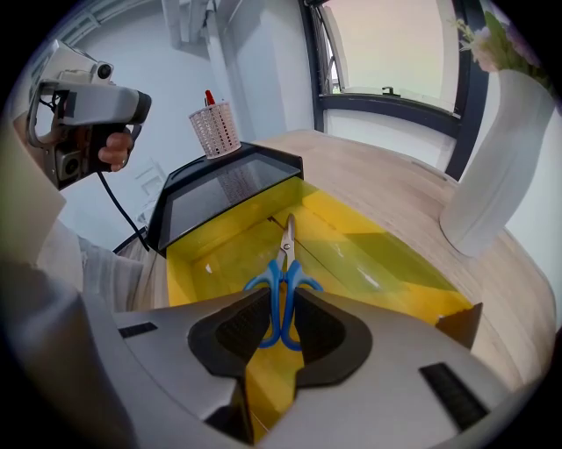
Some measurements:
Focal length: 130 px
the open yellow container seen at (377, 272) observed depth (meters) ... 0.122
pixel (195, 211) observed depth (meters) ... 0.149
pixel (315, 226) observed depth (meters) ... 0.175
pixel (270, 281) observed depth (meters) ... 0.118
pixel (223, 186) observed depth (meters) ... 0.180
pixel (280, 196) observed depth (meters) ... 0.178
